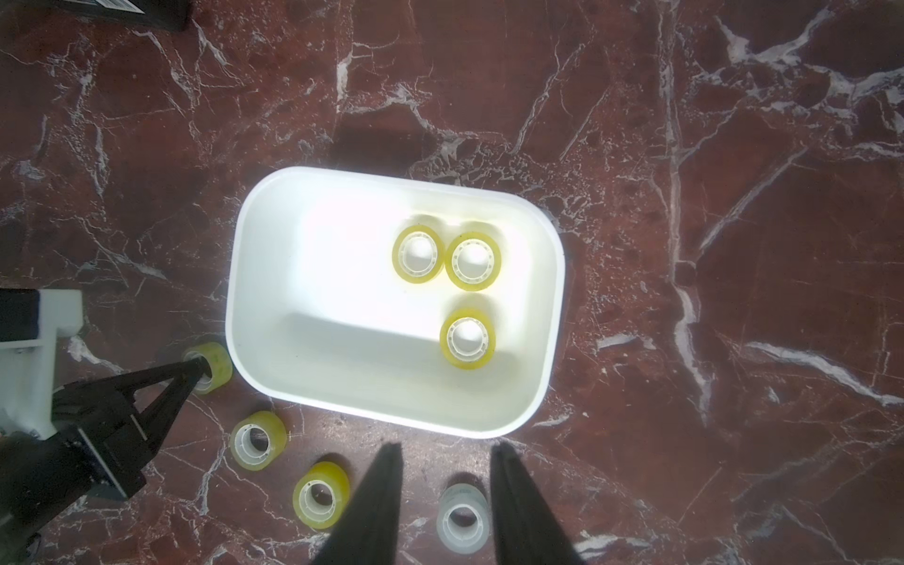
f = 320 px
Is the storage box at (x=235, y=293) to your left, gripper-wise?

Yes

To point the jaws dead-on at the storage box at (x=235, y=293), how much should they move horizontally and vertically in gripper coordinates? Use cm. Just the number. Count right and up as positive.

[-16.2, -3.1]

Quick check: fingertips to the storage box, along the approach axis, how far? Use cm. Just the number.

14.9

